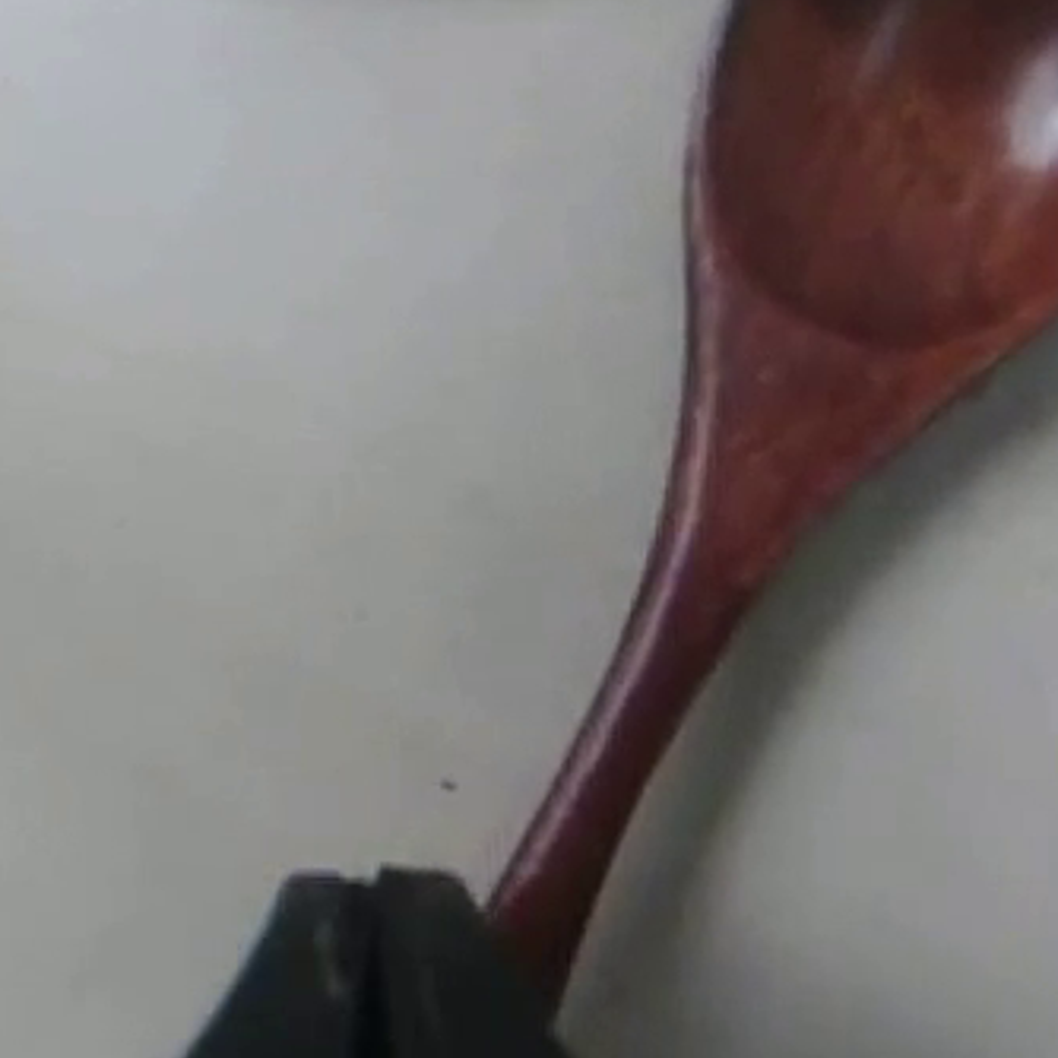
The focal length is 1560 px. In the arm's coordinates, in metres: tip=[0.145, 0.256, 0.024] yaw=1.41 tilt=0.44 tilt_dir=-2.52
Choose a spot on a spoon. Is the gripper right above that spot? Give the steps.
Spoon: at (970, 64)
Spot straight below the gripper: (480, 882)
Error right in the image ~ 0.041 m
Error up in the image ~ 0.072 m
Image right, in the arm's axes = (cos(yaw), sin(yaw)) = (cos(1.41), sin(1.41)) = (0.160, 0.987)
Image up, in the arm's axes = (-sin(yaw), cos(yaw)) = (-0.987, 0.160)
Move = error right * image right + error up * image up = 0.041 * (0.160, 0.987) + 0.072 * (-0.987, 0.160) = (-0.065, 0.052) m
New position = tip + move = (0.145, 0.256) + (-0.065, 0.052) = (0.080, 0.308) m
Length of the move = sqrt((-0.065)**2 + 0.052**2) = 0.083 m
Lined up (within 0.02 m)? 0.083 >= 0.02, so no
